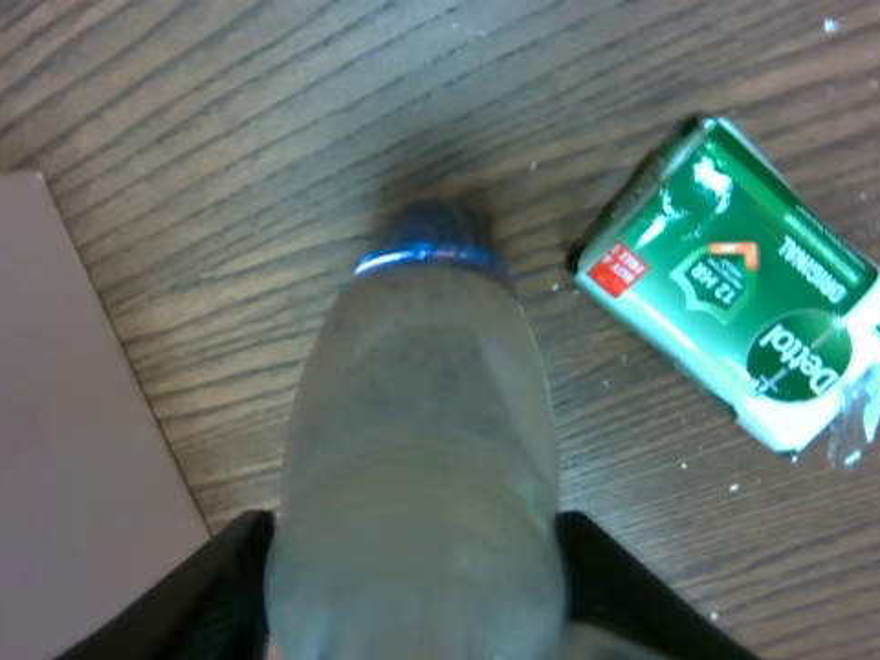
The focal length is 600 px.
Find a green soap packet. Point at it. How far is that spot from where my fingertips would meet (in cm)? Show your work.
Where the fingertips would meet: pixel (402, 546), depth: about 9.5 cm
Green soap packet: pixel (708, 257), depth: about 15.6 cm
Forward = object depth - fingertip depth = 15.6 - 9.5 = 6.1 cm
Right of the fingertips: about 8.1 cm
Down from the fingertips: about -5.3 cm
Total distance = sqrt(forward^2 + right^2 + down^2) = sqrt(6.1^2 + 8.1^2 + (-5.3)^2) = 11.4 cm
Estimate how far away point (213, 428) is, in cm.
21.4
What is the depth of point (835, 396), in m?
0.165
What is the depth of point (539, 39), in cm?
16.8
